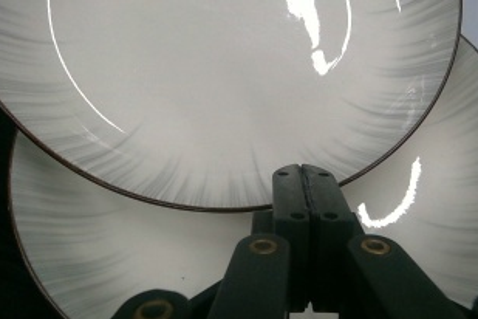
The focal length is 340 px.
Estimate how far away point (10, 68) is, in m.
0.119
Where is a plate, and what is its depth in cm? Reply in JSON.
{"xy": [178, 96], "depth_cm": 15.5}
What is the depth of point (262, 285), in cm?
6.0
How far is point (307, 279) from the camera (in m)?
0.082
